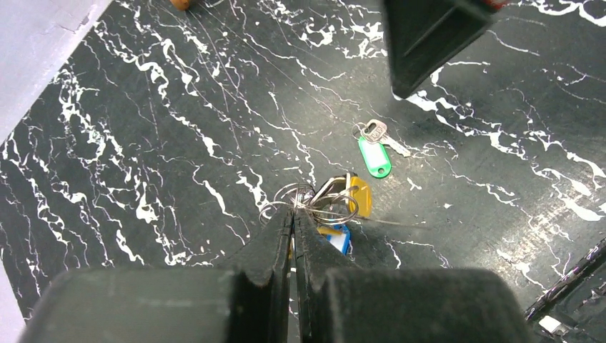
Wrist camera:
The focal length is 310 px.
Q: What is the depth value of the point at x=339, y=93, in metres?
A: 0.337 m
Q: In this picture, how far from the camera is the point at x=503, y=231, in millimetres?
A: 259 mm
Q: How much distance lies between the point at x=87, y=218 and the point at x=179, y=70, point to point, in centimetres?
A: 25.0 cm
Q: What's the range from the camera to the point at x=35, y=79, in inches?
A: 21.2 in
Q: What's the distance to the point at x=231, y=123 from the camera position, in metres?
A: 0.381 m
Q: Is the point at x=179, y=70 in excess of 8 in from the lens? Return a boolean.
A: true
